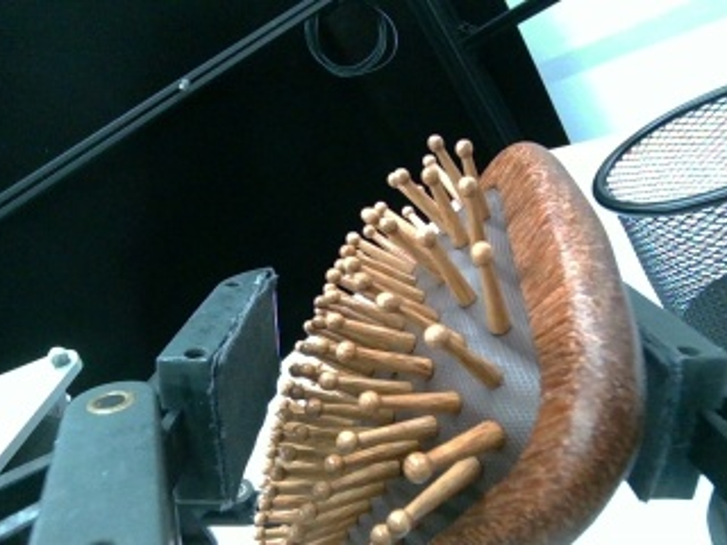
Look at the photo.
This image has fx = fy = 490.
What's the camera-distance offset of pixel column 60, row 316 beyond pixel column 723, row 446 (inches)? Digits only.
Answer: 41.8
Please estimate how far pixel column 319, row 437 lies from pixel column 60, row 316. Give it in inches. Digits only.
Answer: 49.3
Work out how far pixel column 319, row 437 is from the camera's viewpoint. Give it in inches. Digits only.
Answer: 3.5
